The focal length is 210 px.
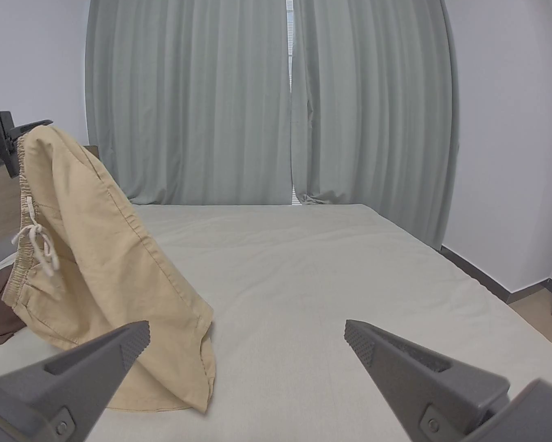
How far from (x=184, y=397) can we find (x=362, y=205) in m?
1.53

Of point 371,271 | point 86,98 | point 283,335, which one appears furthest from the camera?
point 86,98

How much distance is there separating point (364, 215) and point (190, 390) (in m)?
1.27

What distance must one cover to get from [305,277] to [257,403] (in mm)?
398

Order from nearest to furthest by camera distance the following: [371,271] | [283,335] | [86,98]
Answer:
[283,335] → [371,271] → [86,98]

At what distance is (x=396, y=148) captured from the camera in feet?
4.48

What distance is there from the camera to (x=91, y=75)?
984 mm

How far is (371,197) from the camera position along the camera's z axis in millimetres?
1523

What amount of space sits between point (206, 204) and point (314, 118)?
0.95m

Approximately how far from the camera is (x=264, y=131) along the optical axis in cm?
131.5

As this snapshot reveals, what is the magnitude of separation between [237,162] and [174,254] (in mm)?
845

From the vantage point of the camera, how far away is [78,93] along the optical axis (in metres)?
0.97

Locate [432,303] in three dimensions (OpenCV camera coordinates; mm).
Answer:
(439, 225, 498)

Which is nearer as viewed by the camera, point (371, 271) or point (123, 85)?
point (371, 271)

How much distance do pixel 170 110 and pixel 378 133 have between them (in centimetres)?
143.1

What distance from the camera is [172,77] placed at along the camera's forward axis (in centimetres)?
112.3

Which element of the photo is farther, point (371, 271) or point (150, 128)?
point (150, 128)

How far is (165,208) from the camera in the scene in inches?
51.47

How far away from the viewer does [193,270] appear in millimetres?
635

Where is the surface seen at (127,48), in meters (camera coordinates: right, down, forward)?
(-1.009, -1.236, 0.993)

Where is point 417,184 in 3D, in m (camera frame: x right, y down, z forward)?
(1.068, -0.264, 1.437)

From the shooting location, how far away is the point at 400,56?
1143mm
